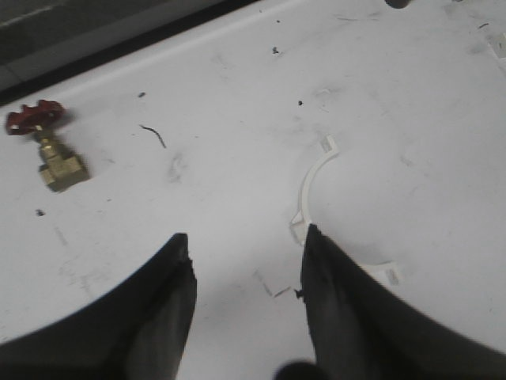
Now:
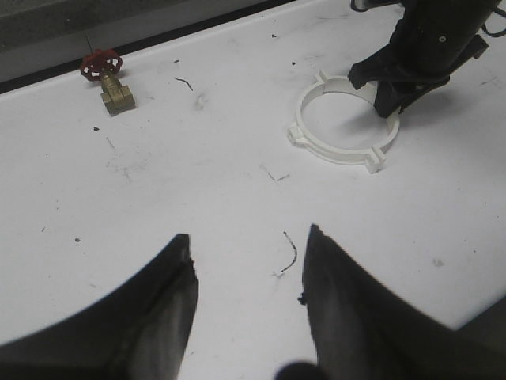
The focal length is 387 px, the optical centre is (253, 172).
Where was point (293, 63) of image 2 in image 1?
[300, 103]
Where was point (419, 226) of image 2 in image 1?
hidden
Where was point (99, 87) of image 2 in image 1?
[36, 142]
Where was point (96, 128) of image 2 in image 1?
[40, 212]
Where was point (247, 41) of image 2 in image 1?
[240, 59]
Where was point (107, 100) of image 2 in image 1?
[49, 181]
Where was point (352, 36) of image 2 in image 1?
[380, 53]
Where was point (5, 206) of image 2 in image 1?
out of view
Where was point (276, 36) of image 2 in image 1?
[278, 52]
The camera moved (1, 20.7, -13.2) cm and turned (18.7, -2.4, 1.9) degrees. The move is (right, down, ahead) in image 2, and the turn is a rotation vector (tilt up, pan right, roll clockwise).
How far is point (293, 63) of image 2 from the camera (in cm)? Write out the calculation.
In image 1: (300, 103)
Lens distortion: small
With the camera's turn undone = (300, 103) rotated by (-18.7, 2.4, -1.9) degrees = (316, 229)
Shift in y = 229 - 63 = 166 px
Pixels from centre = 229 - 172 = 57 px
Depth = (focal length * move down - pixels from centre * move ahead) / shift = (387 * 20.7 - 57 * (-13.2)) / 166 = (8010.9 - (-752.4)) / 166 = 8763.3 / 166 = 52.8 cm
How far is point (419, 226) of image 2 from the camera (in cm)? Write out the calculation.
In image 1: hidden, so can't triangulate
Estimated depth ~ 39.4 cm
